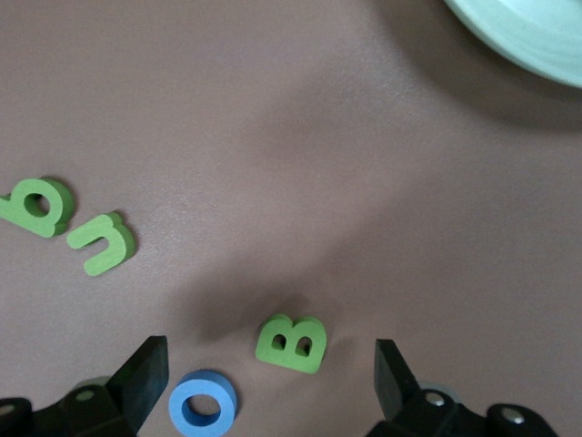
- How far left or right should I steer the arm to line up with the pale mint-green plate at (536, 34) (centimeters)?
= 10.8 to the right
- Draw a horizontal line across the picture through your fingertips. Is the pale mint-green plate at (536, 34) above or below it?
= above
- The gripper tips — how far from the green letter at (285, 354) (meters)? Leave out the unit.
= 0.007
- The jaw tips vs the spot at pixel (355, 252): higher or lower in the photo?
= lower
